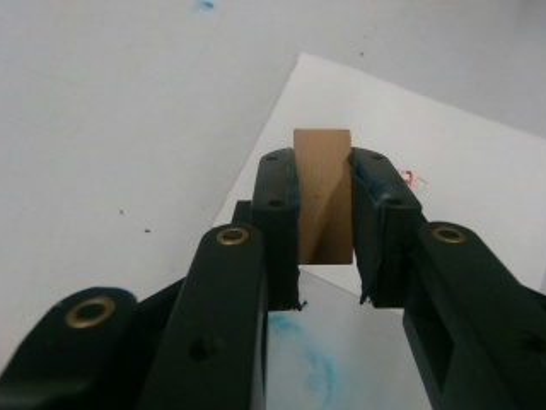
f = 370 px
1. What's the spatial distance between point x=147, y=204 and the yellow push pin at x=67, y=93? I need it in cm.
not in frame
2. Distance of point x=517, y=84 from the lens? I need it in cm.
17.8 cm
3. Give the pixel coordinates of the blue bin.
not visible
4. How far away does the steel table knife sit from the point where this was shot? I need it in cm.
no steel table knife visible
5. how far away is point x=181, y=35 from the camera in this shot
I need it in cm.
22.3 cm
